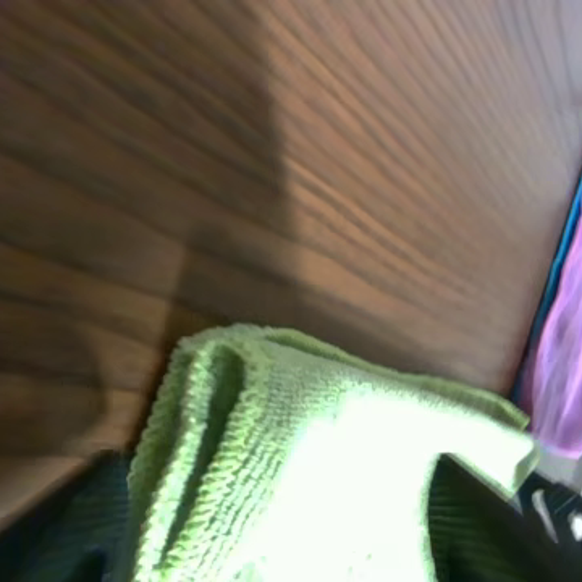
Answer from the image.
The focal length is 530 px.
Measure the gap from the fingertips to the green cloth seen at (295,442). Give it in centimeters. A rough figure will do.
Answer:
Approx. 3 centimetres.
